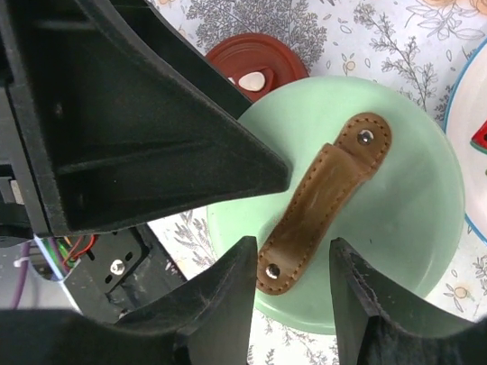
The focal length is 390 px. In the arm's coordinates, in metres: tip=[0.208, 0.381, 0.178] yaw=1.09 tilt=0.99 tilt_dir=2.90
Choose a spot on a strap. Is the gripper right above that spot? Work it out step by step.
Strap: pixel (348, 161)
Where the gripper would land: (293, 246)
Error right in the image ≈ 0.022 m
Error up in the image ≈ 0.031 m
Image right, in the arm's axes = (cos(yaw), sin(yaw)) = (cos(1.09), sin(1.09)) = (0.462, 0.887)
Image up, in the arm's axes = (-sin(yaw), cos(yaw)) = (-0.887, 0.462)
Move = error right * image right + error up * image up = 0.022 * (0.462, 0.887) + 0.031 * (-0.887, 0.462) = (-0.017, 0.034) m
New position = tip + move = (0.208, 0.381) + (-0.017, 0.034) = (0.191, 0.415) m
Distance to move = sqrt((-0.017)^2 + 0.034^2) = 0.038 m
Lined up (within 0.02 m)? 0.038 >= 0.02, so no
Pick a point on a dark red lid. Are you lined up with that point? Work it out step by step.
Dark red lid: pixel (250, 53)
Where the gripper would land: (293, 246)
Error right in the image ≈ -0.098 m
Error up in the image ≈ 0.157 m
Image right, in the arm's axes = (cos(yaw), sin(yaw)) = (cos(1.09), sin(1.09)) = (0.462, 0.887)
Image up, in the arm's axes = (-sin(yaw), cos(yaw)) = (-0.887, 0.462)
Move = error right * image right + error up * image up = -0.098 * (0.462, 0.887) + 0.157 * (-0.887, 0.462) = (-0.185, -0.014) m
New position = tip + move = (0.208, 0.381) + (-0.185, -0.014) = (0.023, 0.367) m
Distance to move = sqrt((-0.185)^2 + (-0.014)^2) = 0.186 m
Lined up (within 0.02 m)? 0.186 >= 0.02, so no
